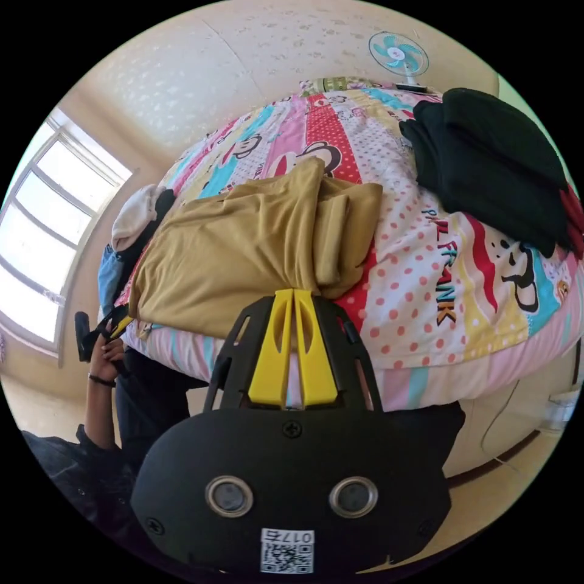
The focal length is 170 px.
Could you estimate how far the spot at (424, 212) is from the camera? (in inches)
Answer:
7.1in
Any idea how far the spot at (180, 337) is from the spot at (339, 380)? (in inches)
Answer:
11.2in
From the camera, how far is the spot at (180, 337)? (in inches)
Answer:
10.0in
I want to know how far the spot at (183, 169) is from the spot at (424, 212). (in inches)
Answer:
52.4in
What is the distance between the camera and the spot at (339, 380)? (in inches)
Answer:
2.5in
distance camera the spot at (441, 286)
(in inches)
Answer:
5.5in
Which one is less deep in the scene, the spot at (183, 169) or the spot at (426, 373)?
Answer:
the spot at (426, 373)
